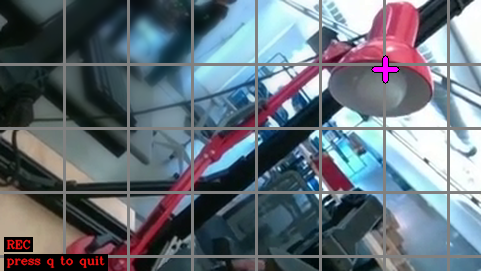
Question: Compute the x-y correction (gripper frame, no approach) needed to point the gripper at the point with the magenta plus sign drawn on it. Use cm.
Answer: 21.5 cm to the right, 3.0 cm up

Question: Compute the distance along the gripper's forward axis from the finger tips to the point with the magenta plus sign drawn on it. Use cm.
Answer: 39.2 cm

